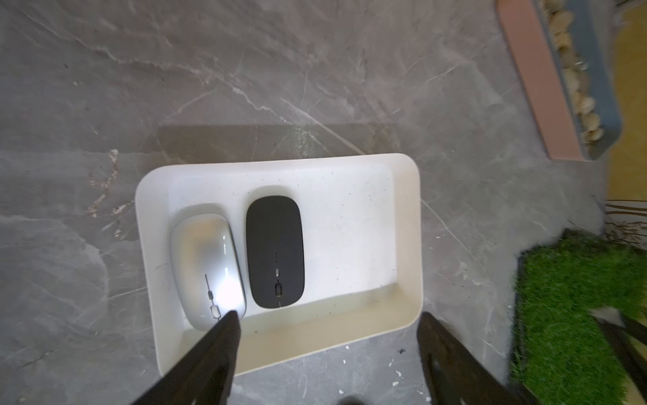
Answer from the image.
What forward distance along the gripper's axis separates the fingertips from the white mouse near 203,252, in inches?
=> Approximately 4.0 in.
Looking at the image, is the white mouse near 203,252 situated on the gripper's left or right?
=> Left for the white mouse near 203,252.
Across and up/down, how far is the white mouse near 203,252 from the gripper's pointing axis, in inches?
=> It's 4.4 in to the left and 1.9 in down.
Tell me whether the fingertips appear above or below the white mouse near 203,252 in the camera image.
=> In the camera image, the fingertips are below the white mouse near 203,252.
